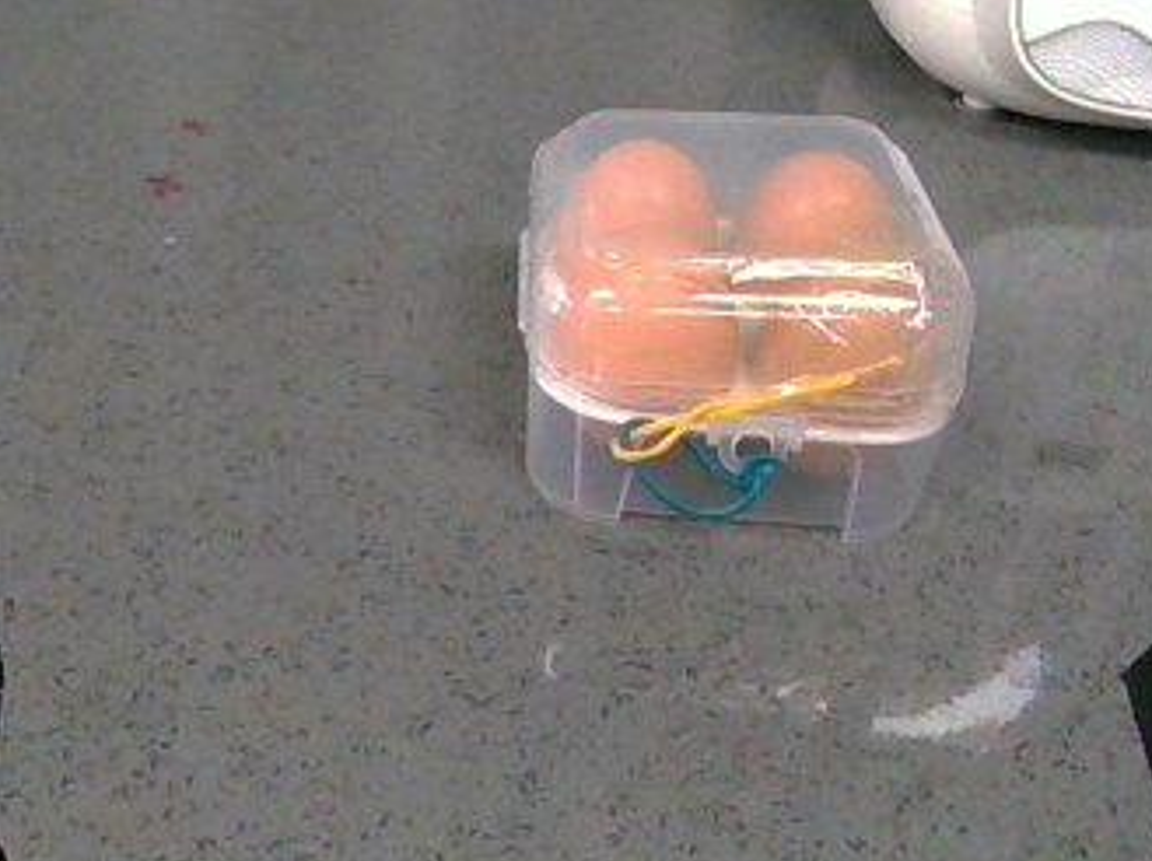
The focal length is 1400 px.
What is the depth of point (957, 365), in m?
0.311
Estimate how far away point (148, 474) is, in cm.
33.1
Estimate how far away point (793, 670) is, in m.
0.287
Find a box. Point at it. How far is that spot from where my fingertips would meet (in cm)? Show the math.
Where the fingertips would meet: at (565, 648), depth: about 10.2 cm
Box: at (744, 313), depth: about 30.3 cm
Forward = object depth - fingertip depth = 30.3 - 10.2 = 20.1 cm
Right of the fingertips: about 5.6 cm
Down from the fingertips: about -3.0 cm
Straight-line distance = sqrt(forward^2 + right^2 + down^2) = sqrt(20.1^2 + 5.6^2 + (-3.0)^2) = 21.1 cm
